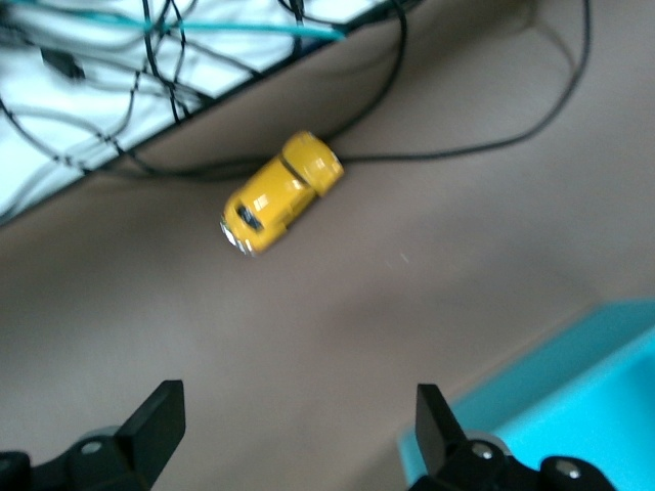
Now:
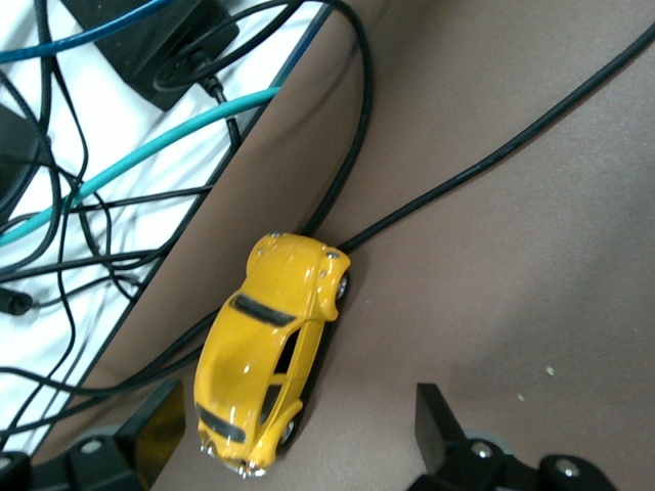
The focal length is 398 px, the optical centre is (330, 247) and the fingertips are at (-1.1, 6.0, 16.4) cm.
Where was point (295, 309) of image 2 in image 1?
[311, 180]
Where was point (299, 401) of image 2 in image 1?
[285, 228]
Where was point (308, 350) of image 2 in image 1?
[305, 204]
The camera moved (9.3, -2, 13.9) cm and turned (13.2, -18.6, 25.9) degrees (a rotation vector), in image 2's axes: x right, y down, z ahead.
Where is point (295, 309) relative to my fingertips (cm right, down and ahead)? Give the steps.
In image 1: (311, 180)
Lens distortion: small
With the camera's turn undone = (311, 180) rotated by (-13.2, 18.6, -25.9) degrees = (431, 255)
Shift in x = 431 − 295 = 136 px
Pixels from centre = 431 − 330 = 101 px
Depth = (focal length × move right − pixels from centre × move ahead) / shift = (398 × 9.3 − 101 × 13.9) / 136 = (3701.4 − 1403.9) / 136 = 2297.5 / 136 = 16.9 cm
Right of the camera = (x − centre x) × depth / focal length = (295 − 330) × 16.9 / 398 = -1.5 cm
Down from the camera = (y − centre y) × depth / focal length = (309 − 247) × 16.9 / 398 = 2.6 cm
From the fingertips = (right, down, depth) − fingertips = (-1.5, 2.6, 16.9) − (-1.1, 6.0, 16.4) = (-0.4, -3.4, 0.5) cm
Between the fingers? no
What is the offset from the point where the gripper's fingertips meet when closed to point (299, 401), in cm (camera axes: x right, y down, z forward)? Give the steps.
In image 1: (285, 228)
Lens distortion: small
With the camera's turn undone = (285, 228) rotated by (-13.2, 18.6, -25.9) degrees = (429, 311)
Shift in x = 429 − 299 = 130 px
Pixels from centre = 429 − 330 = 99 px
Depth = (focal length × move right − pixels from centre × move ahead) / shift = (398 × 9.3 − 99 × 13.9) / 130 = (3701.4 − 1376.1) / 130 = 2325.3 / 130 = 17.9 cm
Right of the camera = (x − centre x) × depth / focal length = (299 − 330) × 17.9 / 398 = -1.4 cm
Down from the camera = (y − centre y) × depth / focal length = (401 − 247) × 17.9 / 398 = 6.9 cm
From the fingertips = (right, down, depth) − fingertips = (-1.4, 6.9, 17.9) − (-1.1, 6.0, 16.4) = (-0.3, 0.9, 1.5) cm
Between the fingers? maybe
